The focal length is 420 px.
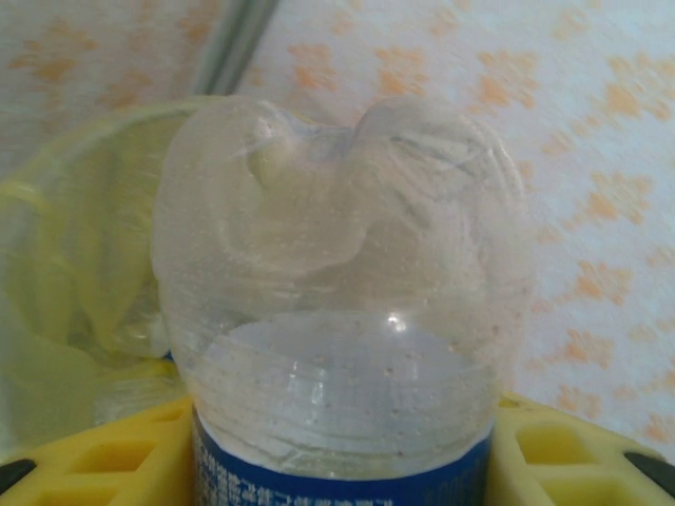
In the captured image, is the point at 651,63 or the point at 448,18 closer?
the point at 651,63

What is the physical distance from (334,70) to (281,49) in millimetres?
63

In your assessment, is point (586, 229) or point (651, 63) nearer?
point (651, 63)

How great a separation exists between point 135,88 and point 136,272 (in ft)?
0.636

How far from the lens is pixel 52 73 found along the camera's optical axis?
11.20 inches

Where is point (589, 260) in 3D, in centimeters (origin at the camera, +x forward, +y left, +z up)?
(40.4, -25.2, -0.7)

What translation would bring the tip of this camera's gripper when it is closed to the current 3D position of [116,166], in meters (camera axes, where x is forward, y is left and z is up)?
(0.119, 0.112, 0.080)

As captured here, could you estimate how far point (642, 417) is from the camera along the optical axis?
47.9 centimetres

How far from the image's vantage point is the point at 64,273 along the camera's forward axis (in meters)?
0.203

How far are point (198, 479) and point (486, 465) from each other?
0.149 ft

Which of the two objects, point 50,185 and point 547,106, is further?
point 547,106

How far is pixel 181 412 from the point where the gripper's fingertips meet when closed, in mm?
34

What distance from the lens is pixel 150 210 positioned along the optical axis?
0.257 metres

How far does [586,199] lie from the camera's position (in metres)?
0.372

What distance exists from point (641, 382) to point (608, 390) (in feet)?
0.124

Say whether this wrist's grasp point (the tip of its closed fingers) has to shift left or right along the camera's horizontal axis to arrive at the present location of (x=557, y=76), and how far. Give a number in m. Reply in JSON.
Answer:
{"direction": "right", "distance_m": 0.179}

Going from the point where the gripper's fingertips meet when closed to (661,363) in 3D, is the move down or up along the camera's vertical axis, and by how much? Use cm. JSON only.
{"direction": "down", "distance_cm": 7.9}

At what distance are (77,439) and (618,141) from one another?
15.87 inches

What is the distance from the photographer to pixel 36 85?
0.282 m

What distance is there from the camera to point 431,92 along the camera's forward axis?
15.05 inches

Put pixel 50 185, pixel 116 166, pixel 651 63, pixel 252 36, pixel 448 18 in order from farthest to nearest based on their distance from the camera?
1. pixel 252 36
2. pixel 448 18
3. pixel 651 63
4. pixel 116 166
5. pixel 50 185

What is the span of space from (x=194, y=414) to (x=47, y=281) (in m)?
0.151

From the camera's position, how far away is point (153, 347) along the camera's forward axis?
376 millimetres

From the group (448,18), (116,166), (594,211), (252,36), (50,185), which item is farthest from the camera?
(252,36)

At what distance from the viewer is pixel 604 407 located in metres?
0.495

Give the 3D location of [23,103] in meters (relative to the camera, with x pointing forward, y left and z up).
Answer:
(0.286, 0.215, 0.104)

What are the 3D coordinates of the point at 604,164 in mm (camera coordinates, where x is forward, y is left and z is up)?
(350, -232, 76)
